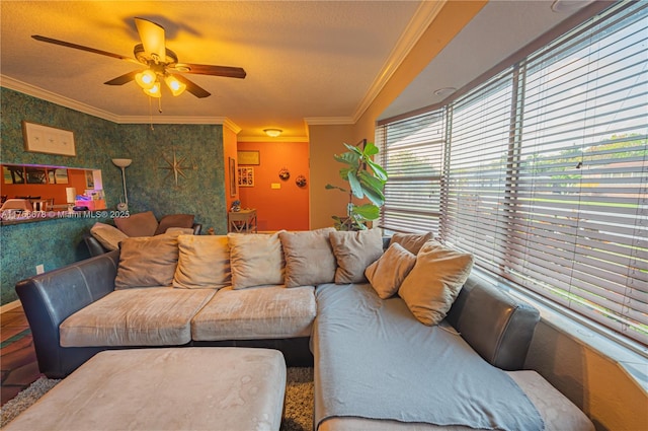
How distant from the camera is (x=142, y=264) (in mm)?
2137

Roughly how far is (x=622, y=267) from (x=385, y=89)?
240cm

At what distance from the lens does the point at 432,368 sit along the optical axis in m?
1.12

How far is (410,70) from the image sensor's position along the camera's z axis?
206cm

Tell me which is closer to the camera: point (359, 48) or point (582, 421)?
point (582, 421)

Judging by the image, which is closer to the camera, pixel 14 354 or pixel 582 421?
pixel 582 421

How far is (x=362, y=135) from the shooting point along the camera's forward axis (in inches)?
153

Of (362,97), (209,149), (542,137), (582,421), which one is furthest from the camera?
(209,149)

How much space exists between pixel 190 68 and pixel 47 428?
2.16m

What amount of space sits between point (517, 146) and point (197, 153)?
4.55 m

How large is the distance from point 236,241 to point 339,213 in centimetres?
274

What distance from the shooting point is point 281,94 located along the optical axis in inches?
128

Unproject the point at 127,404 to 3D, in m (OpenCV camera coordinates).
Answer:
(-0.76, 0.73, 0.98)

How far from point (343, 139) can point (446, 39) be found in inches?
118

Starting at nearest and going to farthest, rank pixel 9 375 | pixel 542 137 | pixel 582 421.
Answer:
1. pixel 582 421
2. pixel 542 137
3. pixel 9 375

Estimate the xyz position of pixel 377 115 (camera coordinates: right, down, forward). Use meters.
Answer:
(0.66, -1.24, 3.13)

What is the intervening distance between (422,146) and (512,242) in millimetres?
1551

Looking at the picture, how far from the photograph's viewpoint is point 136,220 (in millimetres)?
3822

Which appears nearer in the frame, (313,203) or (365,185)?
(365,185)

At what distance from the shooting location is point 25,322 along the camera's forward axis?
8.04ft

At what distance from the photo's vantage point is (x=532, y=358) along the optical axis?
49.9 inches

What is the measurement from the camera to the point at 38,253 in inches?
117

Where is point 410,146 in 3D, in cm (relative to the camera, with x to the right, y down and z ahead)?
(103, -82, 302)
